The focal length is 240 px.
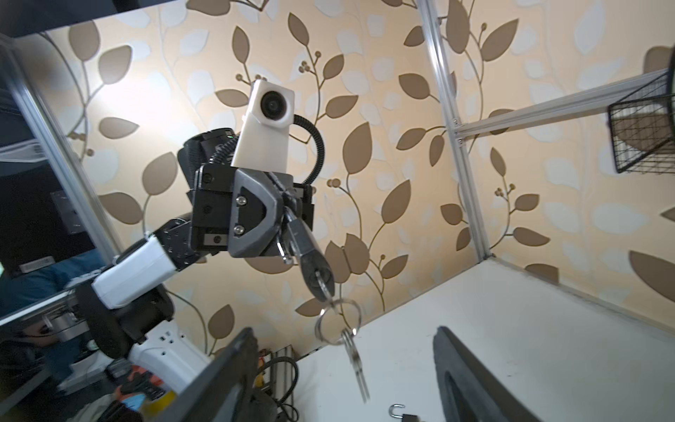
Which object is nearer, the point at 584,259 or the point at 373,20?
the point at 584,259

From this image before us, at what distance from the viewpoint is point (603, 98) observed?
415mm

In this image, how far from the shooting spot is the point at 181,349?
15.52 inches

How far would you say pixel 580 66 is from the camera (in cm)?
44.4

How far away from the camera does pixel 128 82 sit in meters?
0.586

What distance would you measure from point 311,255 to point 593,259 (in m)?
0.722

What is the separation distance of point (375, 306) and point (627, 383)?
0.553 metres

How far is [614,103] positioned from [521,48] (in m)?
0.221

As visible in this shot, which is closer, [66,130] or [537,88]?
[537,88]

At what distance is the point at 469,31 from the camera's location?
2.091 feet

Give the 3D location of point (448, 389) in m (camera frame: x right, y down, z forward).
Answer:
(0.030, 0.051, 0.069)

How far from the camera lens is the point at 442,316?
64.3 centimetres

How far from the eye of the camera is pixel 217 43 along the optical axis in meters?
0.620

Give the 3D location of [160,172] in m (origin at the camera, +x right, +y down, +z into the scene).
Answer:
(-0.490, -0.080, 0.620)

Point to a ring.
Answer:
(338, 321)

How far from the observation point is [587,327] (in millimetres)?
484

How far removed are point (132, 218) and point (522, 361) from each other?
0.953 meters

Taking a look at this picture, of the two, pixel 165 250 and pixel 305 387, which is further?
pixel 305 387
